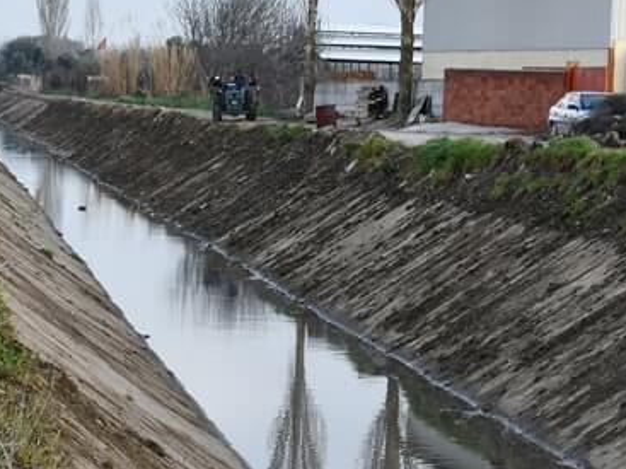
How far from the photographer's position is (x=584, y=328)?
27673 mm

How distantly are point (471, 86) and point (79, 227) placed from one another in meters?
15.1

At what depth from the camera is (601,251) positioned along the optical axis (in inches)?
1196

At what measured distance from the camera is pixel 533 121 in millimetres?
60821

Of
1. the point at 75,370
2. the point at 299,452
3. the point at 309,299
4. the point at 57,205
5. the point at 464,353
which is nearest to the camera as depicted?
the point at 75,370

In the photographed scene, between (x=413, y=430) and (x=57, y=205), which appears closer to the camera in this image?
(x=413, y=430)

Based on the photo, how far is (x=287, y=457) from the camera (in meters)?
24.3

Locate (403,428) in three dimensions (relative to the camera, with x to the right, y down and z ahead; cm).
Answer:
(112, 241, 2632)

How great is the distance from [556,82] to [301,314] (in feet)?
78.9

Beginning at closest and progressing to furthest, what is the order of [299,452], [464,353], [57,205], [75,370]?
[75,370], [299,452], [464,353], [57,205]

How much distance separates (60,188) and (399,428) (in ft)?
142

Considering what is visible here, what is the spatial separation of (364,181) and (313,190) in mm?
3300

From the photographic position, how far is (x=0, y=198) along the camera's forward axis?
4397 centimetres

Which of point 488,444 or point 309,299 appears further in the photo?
point 309,299

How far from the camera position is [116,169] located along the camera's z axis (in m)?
74.3

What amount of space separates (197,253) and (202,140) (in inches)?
691

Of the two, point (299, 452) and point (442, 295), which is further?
point (442, 295)

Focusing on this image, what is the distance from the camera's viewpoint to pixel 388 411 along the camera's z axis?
27.6 m

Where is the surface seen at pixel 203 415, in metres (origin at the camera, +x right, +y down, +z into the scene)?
(-1.32, 2.19, 25.66)

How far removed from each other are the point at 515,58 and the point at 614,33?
7.33 m

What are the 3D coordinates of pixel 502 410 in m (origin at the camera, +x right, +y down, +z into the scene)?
(2.37, 2.20, 26.63)

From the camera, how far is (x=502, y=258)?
33.0 meters

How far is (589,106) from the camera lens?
52.3 meters
